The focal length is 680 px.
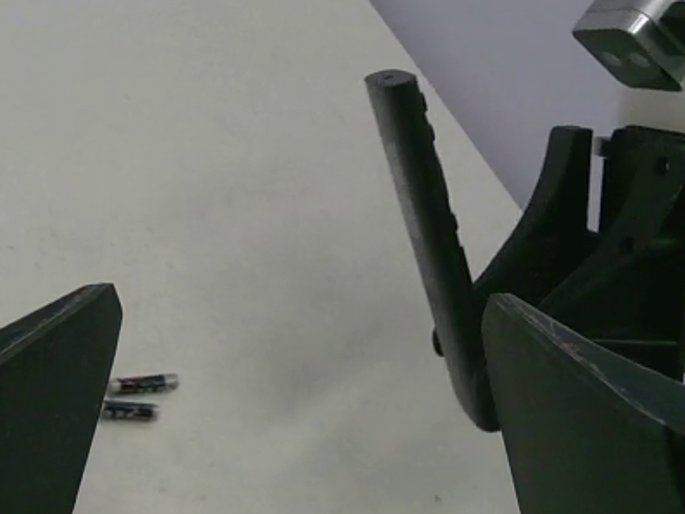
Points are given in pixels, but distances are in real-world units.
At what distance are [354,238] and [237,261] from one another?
0.139 metres

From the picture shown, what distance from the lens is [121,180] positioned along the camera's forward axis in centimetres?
46.6

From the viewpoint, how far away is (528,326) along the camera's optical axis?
12.1 cm

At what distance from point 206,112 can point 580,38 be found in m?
0.352

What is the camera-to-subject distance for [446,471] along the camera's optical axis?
1.694 ft

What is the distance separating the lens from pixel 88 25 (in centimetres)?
52.9

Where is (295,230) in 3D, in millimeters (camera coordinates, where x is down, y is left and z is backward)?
(-22, 38, -557)

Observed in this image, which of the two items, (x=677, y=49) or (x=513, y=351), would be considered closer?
(x=513, y=351)

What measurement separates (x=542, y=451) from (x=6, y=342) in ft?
0.289

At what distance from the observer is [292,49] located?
2.336ft

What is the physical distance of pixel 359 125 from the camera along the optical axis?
716 millimetres

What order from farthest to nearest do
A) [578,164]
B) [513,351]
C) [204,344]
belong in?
[204,344] → [578,164] → [513,351]

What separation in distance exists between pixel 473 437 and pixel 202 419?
9.72 inches

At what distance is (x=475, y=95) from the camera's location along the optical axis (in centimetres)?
89.9

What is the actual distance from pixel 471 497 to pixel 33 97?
429 millimetres

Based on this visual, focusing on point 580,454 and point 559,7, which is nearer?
point 580,454

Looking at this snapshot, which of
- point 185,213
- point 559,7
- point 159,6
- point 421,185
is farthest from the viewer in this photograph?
point 559,7

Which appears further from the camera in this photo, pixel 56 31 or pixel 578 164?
pixel 56 31

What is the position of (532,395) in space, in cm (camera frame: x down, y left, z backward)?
(2.4, -3.2, -11.7)

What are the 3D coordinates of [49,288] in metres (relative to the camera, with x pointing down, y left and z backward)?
(0.018, 0.170, -0.388)

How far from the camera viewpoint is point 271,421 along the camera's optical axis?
43.9cm

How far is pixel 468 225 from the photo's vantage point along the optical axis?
2.445 feet
